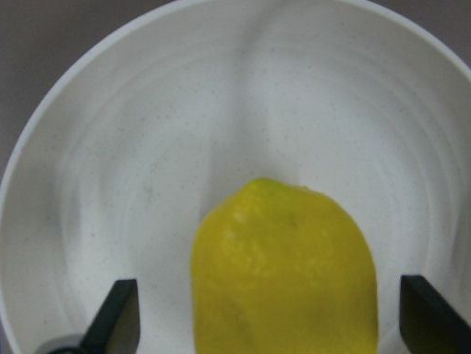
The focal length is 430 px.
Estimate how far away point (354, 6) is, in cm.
14.6
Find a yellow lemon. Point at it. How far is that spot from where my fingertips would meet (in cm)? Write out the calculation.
Where the fingertips would meet: at (266, 286), depth ≈ 16.0 cm
Yellow lemon: at (284, 279), depth ≈ 12.0 cm
Ahead = object depth − fingertip depth = 12.0 − 16.0 = -4.0 cm
Right of the fingertips ≈ 0.2 cm
Down from the fingertips ≈ -1.7 cm
Straight-line distance = √(ahead² + right² + down²) = √((-4.0)² + 0.2² + (-1.7)²) = 4.4 cm
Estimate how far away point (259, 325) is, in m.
0.120
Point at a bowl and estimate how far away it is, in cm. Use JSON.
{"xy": [313, 88], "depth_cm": 17.0}
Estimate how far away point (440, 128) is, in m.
0.169
